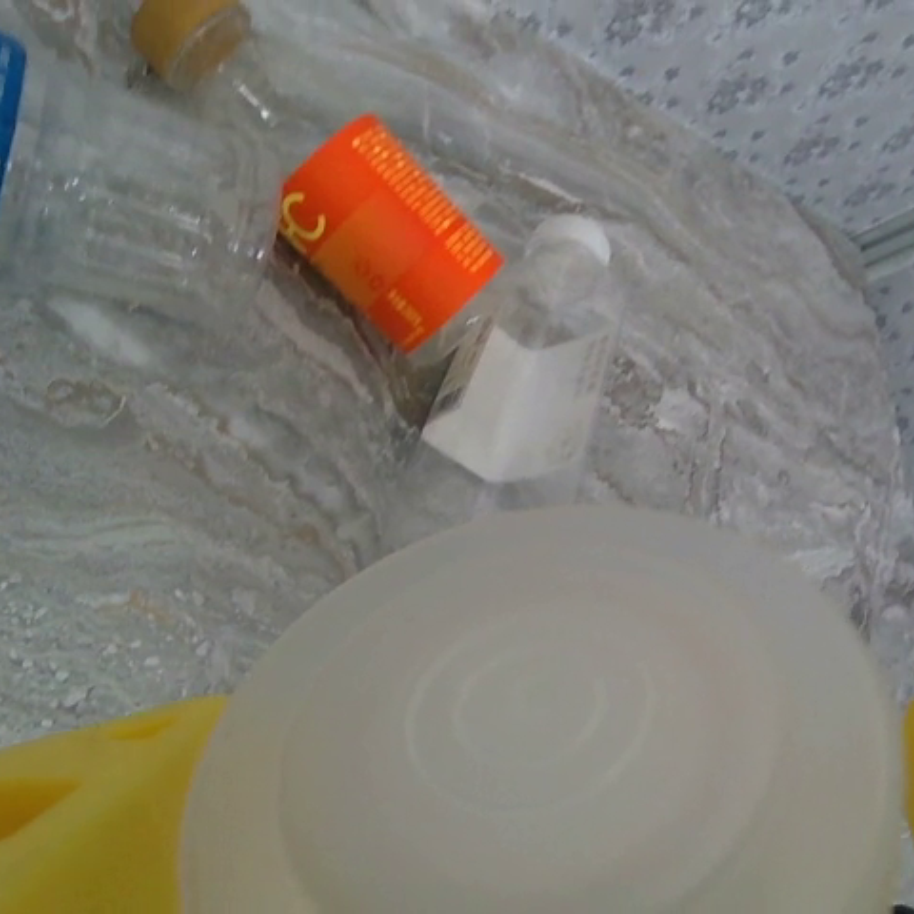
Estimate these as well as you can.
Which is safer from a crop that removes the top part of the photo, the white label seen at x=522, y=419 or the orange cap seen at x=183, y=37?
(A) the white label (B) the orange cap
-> A
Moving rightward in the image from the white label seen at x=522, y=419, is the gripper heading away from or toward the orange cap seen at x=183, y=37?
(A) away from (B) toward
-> A
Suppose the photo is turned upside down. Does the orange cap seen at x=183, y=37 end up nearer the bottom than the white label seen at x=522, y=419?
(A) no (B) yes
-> B
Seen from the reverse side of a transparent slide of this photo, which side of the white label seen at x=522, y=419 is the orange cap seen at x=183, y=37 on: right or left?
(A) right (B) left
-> A
